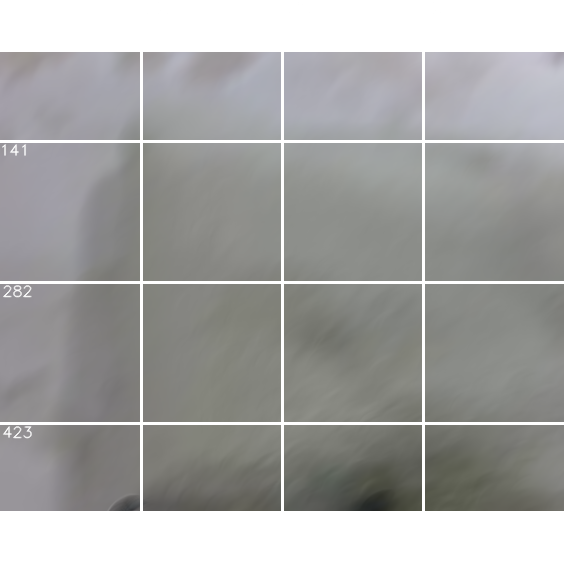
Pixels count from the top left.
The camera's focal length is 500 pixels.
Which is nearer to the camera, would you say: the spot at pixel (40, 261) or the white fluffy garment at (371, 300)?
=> Looks like the white fluffy garment at (371, 300).
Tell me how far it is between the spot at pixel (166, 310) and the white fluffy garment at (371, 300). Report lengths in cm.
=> Best guess: 5.6 centimetres.
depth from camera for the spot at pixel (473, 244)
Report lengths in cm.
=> Looks like 16.9 centimetres.
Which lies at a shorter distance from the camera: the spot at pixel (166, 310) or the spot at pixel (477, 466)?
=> the spot at pixel (477, 466)
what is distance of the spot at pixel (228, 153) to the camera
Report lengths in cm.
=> The spot at pixel (228, 153) sits about 17.9 centimetres away.
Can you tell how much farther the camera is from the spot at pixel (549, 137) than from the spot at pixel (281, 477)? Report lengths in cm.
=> Close to 29.5 centimetres.
